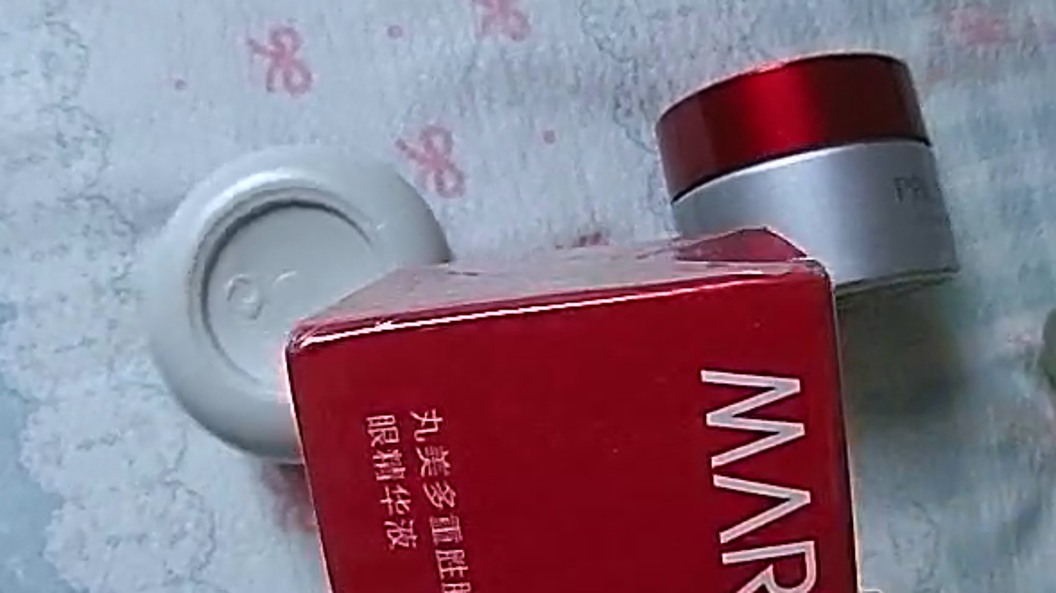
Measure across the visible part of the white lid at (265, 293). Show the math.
Real size ≈ 5.2 cm
Edge pixels: (182, 403), (368, 159)
Size in the image = √((368 - 182)² + (403 - 159)²) = 307 px
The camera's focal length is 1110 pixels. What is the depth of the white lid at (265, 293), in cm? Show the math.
Distance = focal length · real size / size in the image = 1110 · 5.2 / 307 = 18.8 cm
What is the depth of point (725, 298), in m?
0.081
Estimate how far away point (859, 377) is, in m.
0.234
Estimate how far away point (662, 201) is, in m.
0.231
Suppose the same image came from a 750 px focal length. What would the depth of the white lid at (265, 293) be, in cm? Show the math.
Distance = focal length · real size / size in the image = 750 · 5.2 / 307 = 12.7 cm
